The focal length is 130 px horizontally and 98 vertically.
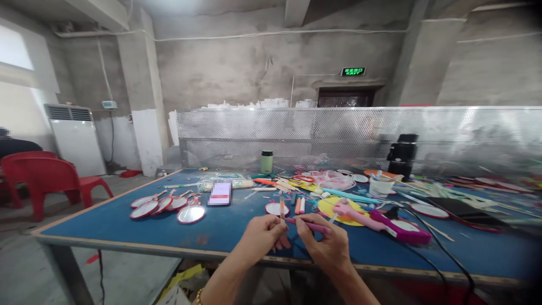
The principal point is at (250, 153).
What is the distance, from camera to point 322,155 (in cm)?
101.5

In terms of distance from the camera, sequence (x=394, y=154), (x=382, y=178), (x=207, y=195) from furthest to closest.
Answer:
1. (x=394, y=154)
2. (x=382, y=178)
3. (x=207, y=195)

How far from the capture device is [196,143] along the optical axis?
87.3 cm

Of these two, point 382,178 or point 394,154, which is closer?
point 382,178

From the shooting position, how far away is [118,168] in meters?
4.152

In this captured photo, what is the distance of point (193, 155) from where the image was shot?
35.56 inches

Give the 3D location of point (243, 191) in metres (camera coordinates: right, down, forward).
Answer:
(-0.031, 0.209, 0.551)

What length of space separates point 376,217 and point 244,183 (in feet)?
1.460

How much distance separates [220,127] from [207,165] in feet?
1.151

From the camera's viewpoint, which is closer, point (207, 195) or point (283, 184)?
point (207, 195)

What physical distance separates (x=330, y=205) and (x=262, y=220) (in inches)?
11.46

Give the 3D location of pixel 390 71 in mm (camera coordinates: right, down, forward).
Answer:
(2050, -1598, 1925)

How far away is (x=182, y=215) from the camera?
0.374 metres

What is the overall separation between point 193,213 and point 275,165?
710mm

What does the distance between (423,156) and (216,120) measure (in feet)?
3.824

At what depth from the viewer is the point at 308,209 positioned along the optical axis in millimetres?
419

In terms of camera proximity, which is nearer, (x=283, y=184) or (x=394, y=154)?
(x=283, y=184)

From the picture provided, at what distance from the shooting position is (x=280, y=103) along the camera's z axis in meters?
2.379

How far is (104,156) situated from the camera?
4087 millimetres

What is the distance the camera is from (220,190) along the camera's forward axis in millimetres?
504

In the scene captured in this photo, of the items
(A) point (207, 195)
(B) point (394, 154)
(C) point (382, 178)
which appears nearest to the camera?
(A) point (207, 195)

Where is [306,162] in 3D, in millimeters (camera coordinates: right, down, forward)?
(426, 90, 1000)

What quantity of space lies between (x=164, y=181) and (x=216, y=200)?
1.376 feet
